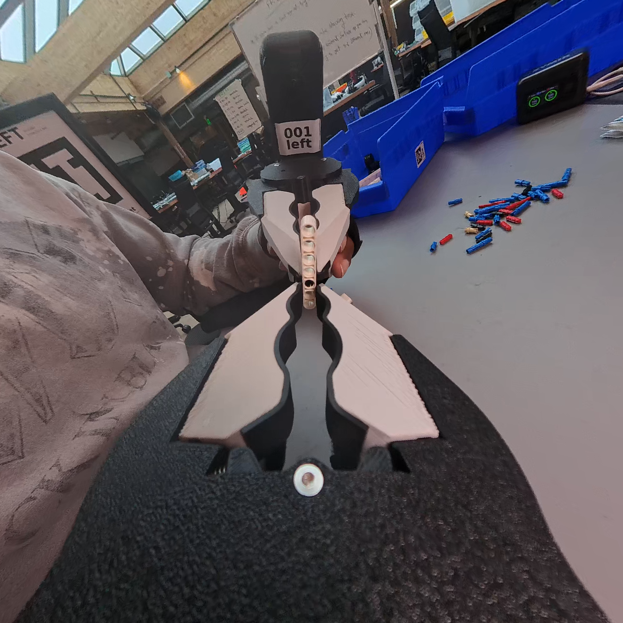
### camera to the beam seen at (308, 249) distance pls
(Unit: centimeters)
13.2 cm

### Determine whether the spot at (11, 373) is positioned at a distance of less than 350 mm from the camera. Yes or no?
yes

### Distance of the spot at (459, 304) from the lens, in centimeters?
22.1 cm

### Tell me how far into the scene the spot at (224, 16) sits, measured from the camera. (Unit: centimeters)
487.7 cm

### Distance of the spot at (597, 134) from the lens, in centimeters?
30.0 cm

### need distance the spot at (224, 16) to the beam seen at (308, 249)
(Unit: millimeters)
7426 mm

